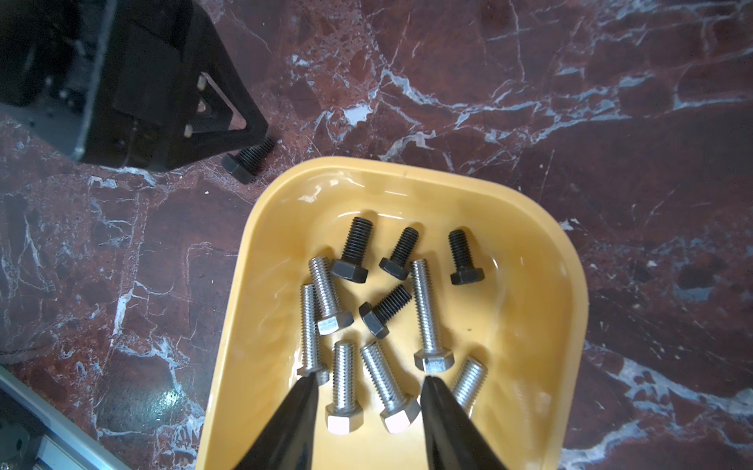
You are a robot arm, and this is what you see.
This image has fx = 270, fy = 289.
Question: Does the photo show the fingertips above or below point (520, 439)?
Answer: above

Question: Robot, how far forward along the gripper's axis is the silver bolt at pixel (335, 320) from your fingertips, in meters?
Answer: 0.069

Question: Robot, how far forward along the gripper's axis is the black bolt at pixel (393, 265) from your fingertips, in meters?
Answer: 0.085

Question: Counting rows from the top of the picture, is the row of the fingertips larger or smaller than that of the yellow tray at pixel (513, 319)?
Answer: larger

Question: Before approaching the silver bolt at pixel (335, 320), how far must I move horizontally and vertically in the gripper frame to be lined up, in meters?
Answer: 0.022 left, 0.035 down

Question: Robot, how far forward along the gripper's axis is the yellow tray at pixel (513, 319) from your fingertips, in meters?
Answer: 0.058

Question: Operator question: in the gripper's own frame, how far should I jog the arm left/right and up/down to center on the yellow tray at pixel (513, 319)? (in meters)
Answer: 0.086 right, 0.023 down

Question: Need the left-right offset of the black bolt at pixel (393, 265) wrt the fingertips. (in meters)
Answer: 0.016 right

